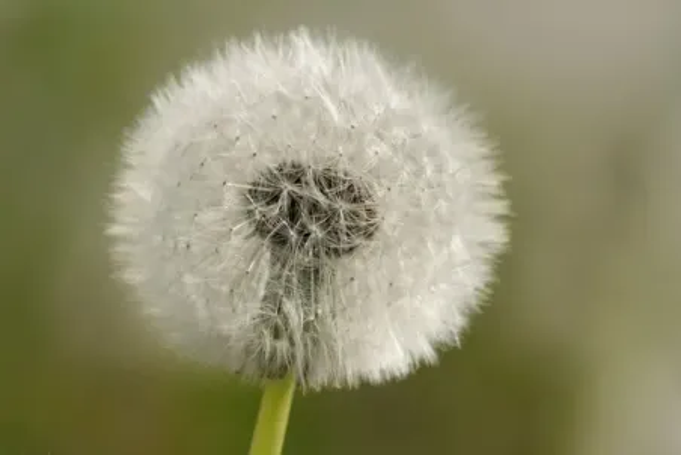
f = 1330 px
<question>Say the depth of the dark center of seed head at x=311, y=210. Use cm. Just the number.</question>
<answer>15.1</answer>
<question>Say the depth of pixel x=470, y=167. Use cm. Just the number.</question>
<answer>16.1</answer>
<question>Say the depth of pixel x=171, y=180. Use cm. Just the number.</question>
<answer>15.3</answer>
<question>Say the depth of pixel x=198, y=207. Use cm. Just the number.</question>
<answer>15.1</answer>
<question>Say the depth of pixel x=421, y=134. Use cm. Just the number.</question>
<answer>15.7</answer>
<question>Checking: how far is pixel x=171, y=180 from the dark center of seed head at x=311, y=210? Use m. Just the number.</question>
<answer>0.017</answer>
